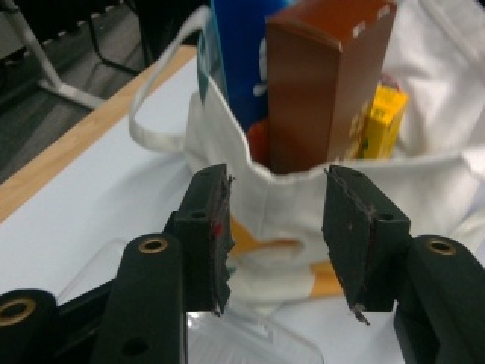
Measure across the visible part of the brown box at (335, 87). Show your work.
Real span: about 7.6 cm
Endpoints: (267, 87), (376, 87)
Span in the image = 376 - 267 = 109 px
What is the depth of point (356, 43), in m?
0.175
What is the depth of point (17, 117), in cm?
153.9
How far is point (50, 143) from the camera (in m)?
1.401
